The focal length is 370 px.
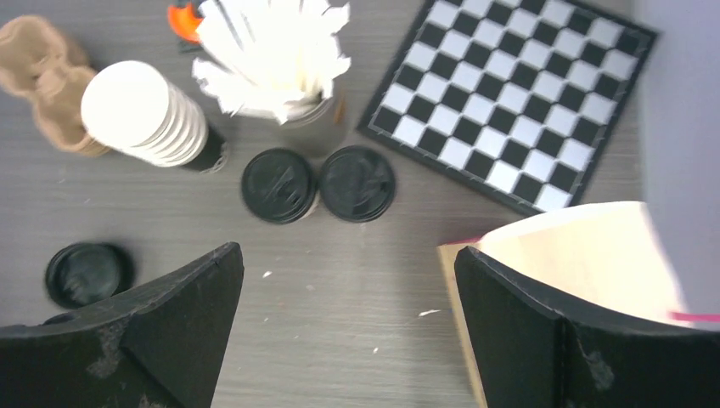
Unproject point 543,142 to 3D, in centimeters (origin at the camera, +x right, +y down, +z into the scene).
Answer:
(25.9, -9.1, 50.2)

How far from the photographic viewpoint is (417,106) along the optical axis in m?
0.52

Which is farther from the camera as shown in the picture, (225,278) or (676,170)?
(676,170)

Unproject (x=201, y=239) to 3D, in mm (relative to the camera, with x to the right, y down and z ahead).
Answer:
(-228, 45, 543)

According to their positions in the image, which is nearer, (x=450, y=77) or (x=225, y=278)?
(x=225, y=278)

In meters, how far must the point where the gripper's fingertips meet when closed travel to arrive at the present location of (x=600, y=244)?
0.19

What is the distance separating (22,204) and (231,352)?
0.41m

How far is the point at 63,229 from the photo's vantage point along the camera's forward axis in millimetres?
561

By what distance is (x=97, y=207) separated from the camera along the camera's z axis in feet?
1.84

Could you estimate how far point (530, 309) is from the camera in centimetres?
8.7

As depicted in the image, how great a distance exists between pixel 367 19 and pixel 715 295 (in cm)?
58.0

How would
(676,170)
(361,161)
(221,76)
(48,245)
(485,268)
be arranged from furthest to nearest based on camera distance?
(48,245) > (676,170) > (361,161) > (221,76) > (485,268)

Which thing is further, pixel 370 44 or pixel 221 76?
pixel 370 44

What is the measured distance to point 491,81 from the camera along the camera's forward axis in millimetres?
519

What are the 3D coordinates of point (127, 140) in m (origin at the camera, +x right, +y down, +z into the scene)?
(-0.226, -0.067, 0.361)

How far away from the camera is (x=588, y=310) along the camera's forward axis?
0.08 m

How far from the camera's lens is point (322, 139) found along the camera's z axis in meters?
0.48

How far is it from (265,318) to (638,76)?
0.62 meters

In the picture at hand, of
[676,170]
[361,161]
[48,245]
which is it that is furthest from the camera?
[48,245]

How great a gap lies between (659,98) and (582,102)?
0.378 ft

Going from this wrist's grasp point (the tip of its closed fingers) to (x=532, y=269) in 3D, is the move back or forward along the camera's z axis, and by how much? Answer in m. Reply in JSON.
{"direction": "forward", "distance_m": 0.100}

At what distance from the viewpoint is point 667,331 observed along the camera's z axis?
0.06m

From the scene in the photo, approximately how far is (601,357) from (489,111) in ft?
1.64

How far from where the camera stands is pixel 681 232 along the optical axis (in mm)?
469

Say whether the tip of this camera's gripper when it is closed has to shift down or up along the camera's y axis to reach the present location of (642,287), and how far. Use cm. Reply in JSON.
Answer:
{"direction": "down", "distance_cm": 3.4}

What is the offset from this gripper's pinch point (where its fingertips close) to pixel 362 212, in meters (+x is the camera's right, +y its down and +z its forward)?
(0.011, -0.013, 0.260)

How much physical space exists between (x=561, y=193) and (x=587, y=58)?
0.20 m
